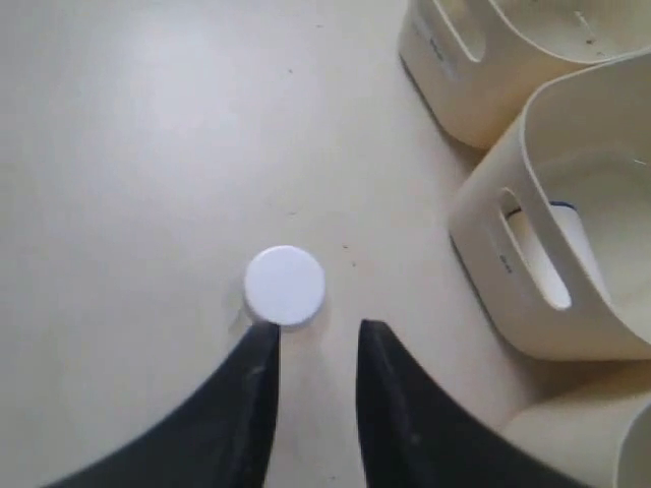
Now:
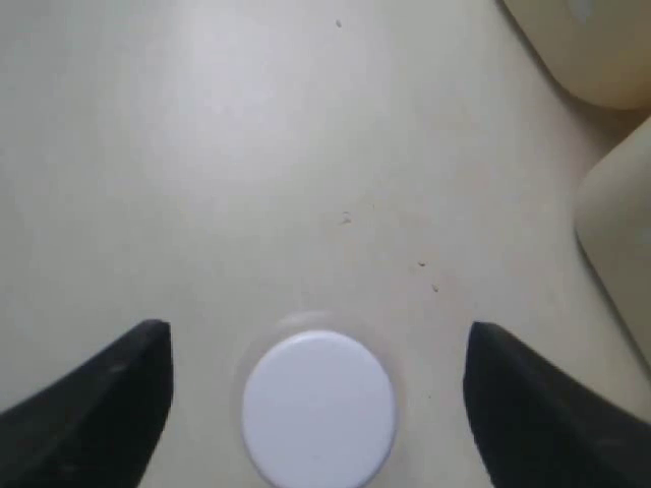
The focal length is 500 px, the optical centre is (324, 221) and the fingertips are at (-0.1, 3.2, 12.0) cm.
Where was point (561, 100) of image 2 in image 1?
[444, 138]
